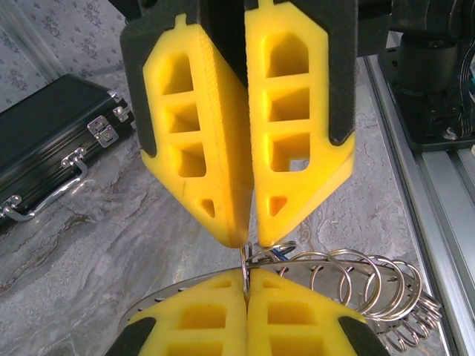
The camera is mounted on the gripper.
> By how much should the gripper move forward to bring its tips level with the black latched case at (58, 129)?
Around 28.9 centimeters
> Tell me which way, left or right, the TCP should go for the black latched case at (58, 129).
Left
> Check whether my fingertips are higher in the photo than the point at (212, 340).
Yes
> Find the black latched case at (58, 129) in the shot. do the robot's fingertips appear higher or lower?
Lower
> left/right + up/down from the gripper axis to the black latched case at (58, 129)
Left by 23.9 centimeters / down by 3.1 centimeters
